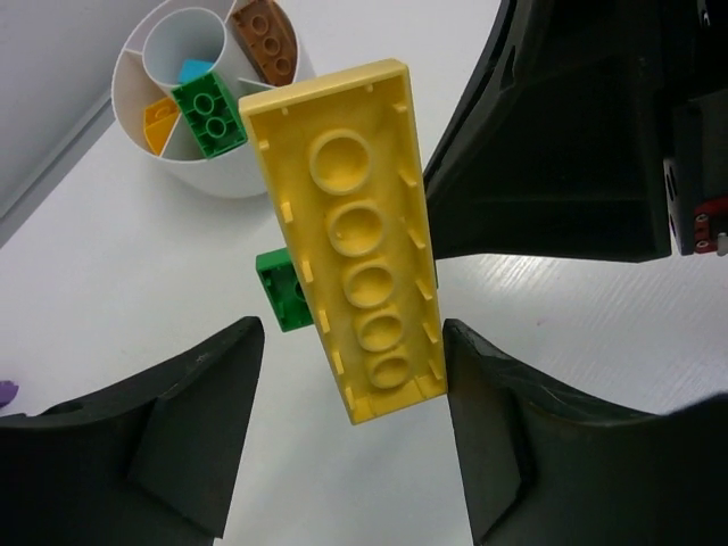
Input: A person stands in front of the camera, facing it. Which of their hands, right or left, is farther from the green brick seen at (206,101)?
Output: Left
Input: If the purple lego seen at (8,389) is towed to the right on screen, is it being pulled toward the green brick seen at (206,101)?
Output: Yes
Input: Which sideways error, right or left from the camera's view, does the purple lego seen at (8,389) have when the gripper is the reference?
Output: Left
